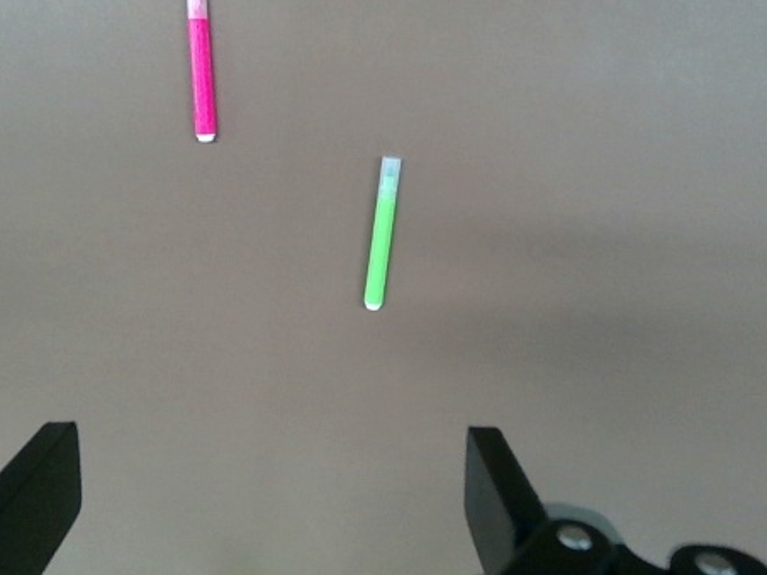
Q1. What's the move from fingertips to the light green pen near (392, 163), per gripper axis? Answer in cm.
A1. 7.2 cm right, 4.9 cm up, 38.9 cm forward

